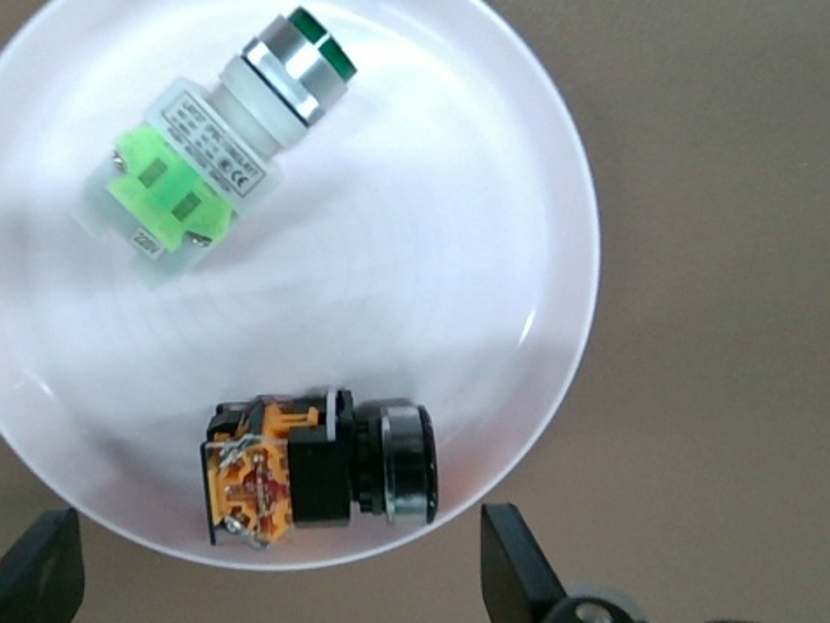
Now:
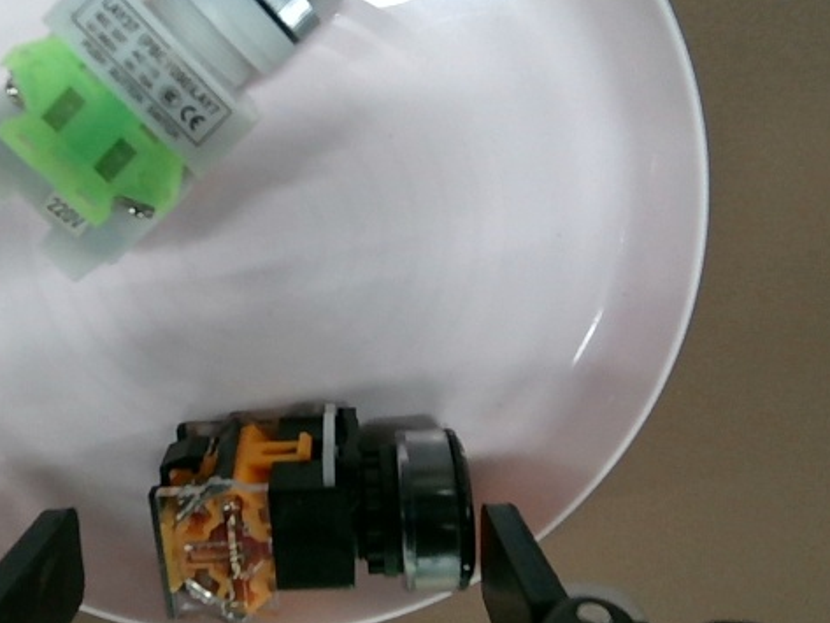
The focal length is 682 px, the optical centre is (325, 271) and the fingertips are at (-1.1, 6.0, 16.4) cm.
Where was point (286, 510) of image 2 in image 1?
[300, 459]
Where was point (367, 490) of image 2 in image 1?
[359, 447]
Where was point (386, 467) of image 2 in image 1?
[374, 432]
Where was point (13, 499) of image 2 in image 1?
[93, 463]
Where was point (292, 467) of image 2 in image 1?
[303, 430]
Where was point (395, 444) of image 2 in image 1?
[380, 417]
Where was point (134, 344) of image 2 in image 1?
[185, 343]
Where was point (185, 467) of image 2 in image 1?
[224, 431]
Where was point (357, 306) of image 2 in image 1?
[353, 313]
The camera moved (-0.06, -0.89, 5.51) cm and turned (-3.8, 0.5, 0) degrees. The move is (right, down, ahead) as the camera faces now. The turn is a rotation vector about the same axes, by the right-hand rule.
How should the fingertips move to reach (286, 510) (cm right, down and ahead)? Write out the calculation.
Match in image 1: (300, 459)
Lens distortion: small
Corrected for the turn = (300, 459) rotated by (3.8, -0.5, 0) degrees = (294, 411)
Disparity in y = 411 − 510 = -99 px
Pixels from centre = 411 − 271 = 140 px
Depth = (focal length × move down − pixels from centre × move ahead) ÷ disparity = (682 × (-0.89) − 140 × 5.51) ÷ (-99) = (-606.98 − 771.4) ÷ (-99) = -1378.38 ÷ (-99) = 13.9 cm
Right of the camera = (x − centre x) × depth ÷ focal length = (286 − 325) × 13.9 ÷ 682 = -0.8 cm
Down from the camera = (y − centre y) × depth ÷ focal length = (510 − 271) × 13.9 ÷ 682 = 4.9 cm
From the fingertips = (right, down, depth) − fingertips = (-0.8, 4.9, 13.9) − (-1.1, 6.0, 16.4) = (0.3, -1.1, -2.5) cm
Would the fingertips close on that exact spot? maybe
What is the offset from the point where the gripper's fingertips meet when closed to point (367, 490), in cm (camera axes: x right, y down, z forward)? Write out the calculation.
Match in image 1: (359, 447)
Lens distortion: small
Corrected for the turn = (359, 447) rotated by (3.8, -0.5, 0) degrees = (353, 399)
Disparity in y = 399 − 490 = -91 px
Pixels from centre = 399 − 271 = 128 px
Depth = (focal length × move down − pixels from centre × move ahead) ÷ disparity = (682 × (-0.89) − 128 × 5.51) ÷ (-91) = (-606.98 − 705.28) ÷ (-91) = -1312.26 ÷ (-91) = 14.4 cm
Right of the camera = (x − centre x) × depth ÷ focal length = (367 − 325) × 14.4 ÷ 682 = 0.9 cm
Down from the camera = (y − centre y) × depth ÷ focal length = (490 − 271) × 14.4 ÷ 682 = 4.6 cm
From the fingertips = (right, down, depth) − fingertips = (0.9, 4.6, 14.4) − (-1.1, 6.0, 16.4) = (2.0, -1.4, -2.0) cm
Would the fingertips close on that exact spot? maybe
